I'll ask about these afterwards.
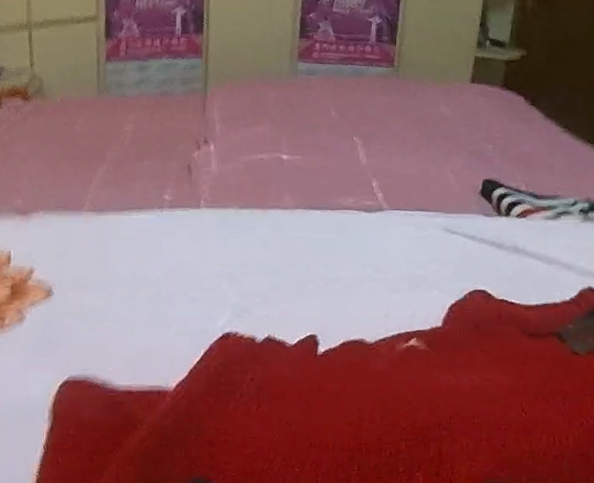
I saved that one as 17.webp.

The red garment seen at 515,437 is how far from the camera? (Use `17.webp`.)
approximately 157 millimeters
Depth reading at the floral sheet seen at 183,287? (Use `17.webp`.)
approximately 260 millimeters
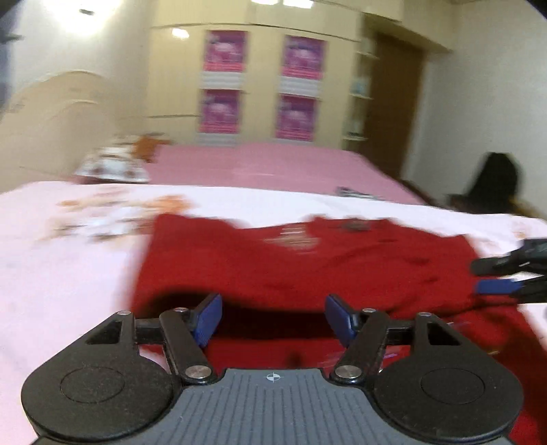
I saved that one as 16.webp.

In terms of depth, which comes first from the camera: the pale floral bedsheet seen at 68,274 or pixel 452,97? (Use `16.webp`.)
the pale floral bedsheet seen at 68,274
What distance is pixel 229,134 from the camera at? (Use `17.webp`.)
approximately 1269 millimeters
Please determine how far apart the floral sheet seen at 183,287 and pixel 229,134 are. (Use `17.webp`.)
approximately 1042 millimeters
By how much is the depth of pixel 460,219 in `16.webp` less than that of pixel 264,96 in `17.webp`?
1147 millimeters
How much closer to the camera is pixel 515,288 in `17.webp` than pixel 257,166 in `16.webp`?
994 millimeters
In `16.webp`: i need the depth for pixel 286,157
approximately 1497 millimeters
